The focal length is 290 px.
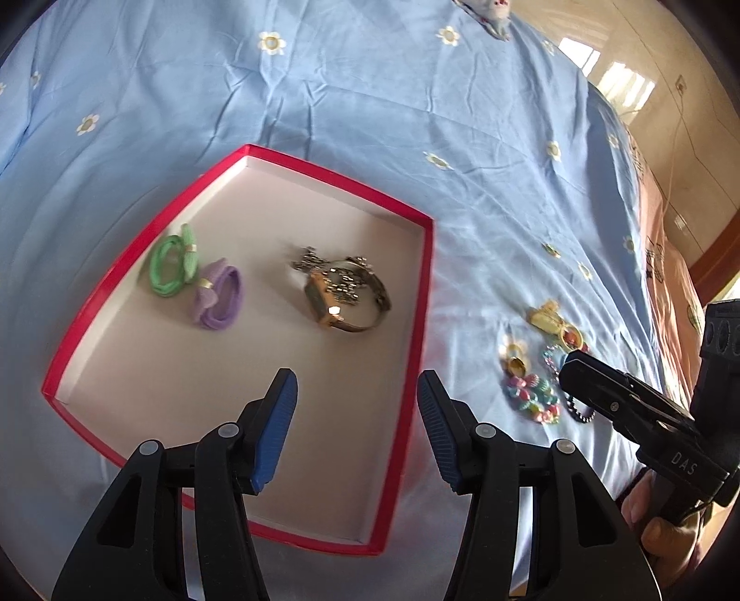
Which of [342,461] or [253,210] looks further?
[253,210]

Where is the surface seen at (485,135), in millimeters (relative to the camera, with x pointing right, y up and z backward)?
(238, 313, -422)

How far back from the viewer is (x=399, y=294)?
0.235 meters

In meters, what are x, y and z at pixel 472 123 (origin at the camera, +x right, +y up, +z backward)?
(0.210, 0.329, -0.413)

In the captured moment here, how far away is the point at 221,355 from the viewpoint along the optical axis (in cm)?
16.1

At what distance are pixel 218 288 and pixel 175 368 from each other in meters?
0.060

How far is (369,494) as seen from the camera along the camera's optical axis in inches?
5.65

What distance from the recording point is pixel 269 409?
88 millimetres

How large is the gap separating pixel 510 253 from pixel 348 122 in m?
0.294

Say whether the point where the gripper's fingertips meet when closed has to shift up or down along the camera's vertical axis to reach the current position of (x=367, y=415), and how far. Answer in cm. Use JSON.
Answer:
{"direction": "down", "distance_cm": 3.6}

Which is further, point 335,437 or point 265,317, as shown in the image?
point 265,317

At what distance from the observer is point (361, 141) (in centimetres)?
34.7

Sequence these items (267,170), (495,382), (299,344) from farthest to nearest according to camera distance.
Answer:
1. (267,170)
2. (495,382)
3. (299,344)

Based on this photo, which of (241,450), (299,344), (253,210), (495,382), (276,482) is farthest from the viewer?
(253,210)

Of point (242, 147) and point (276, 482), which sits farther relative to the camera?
point (242, 147)

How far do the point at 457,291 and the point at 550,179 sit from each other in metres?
0.457

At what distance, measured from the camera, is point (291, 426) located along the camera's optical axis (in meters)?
0.154

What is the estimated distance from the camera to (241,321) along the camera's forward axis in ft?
0.586

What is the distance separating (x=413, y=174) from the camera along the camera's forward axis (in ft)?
1.098

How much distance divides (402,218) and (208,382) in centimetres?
22.9

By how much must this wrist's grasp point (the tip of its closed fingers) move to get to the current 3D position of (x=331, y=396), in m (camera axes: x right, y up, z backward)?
(-0.015, -0.023, -0.041)

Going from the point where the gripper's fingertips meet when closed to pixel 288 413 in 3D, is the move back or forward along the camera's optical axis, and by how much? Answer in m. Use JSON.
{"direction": "back", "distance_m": 0.032}

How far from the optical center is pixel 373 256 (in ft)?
0.819

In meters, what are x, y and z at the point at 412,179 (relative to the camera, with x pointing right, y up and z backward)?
(0.068, 0.151, -0.319)

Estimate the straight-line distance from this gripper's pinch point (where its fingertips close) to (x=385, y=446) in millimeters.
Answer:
65

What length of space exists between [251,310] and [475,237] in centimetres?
25.6

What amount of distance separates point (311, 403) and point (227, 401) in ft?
0.167
